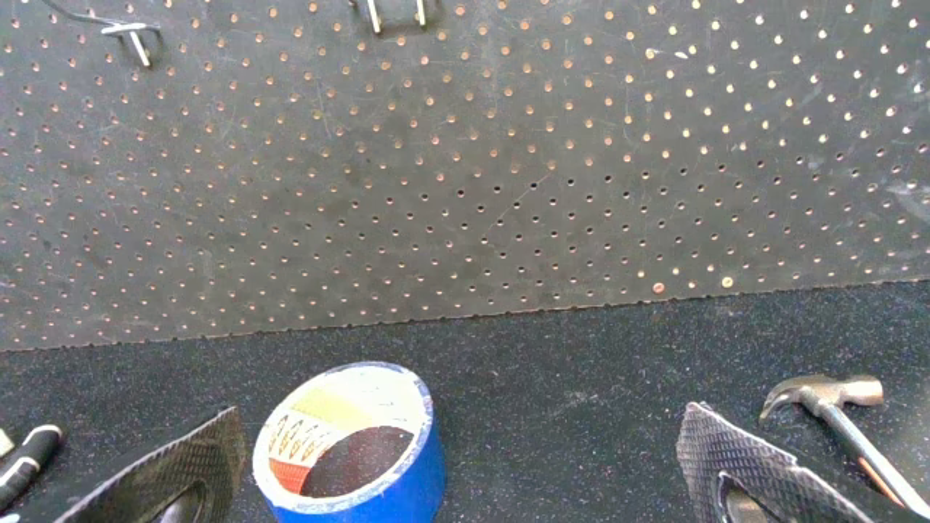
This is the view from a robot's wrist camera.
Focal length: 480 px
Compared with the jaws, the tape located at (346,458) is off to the left.
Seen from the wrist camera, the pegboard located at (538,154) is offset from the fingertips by 4.7 cm to the right.
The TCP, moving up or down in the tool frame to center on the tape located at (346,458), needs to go 15.5 cm down.
